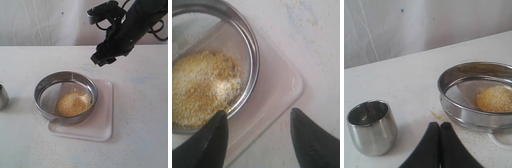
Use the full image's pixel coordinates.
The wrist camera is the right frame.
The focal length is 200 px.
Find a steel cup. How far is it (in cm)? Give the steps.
Location: (371, 126)
Edges: (364, 102), (381, 155)
Apparent span = √((381 − 364)² + (155 − 102)²) = 56 px
Actual span ≈ 9.4 cm
Depth = focal length × actual span ÷ apparent span = 200 × 9.4 ÷ 56 = 33.6 cm
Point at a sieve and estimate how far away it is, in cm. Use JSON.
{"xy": [490, 96], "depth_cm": 45.0}
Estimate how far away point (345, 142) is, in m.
0.379
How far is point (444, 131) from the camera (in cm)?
10.2
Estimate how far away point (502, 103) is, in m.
0.425
